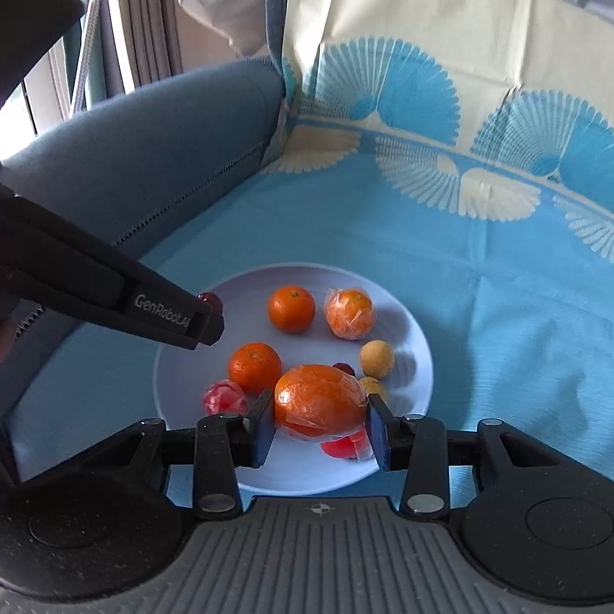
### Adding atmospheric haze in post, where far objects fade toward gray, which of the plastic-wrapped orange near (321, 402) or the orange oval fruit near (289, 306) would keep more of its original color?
The plastic-wrapped orange.

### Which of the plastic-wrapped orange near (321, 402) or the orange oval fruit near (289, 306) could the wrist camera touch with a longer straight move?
The orange oval fruit.

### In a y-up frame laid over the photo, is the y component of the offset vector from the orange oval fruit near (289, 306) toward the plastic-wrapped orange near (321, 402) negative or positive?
Negative.

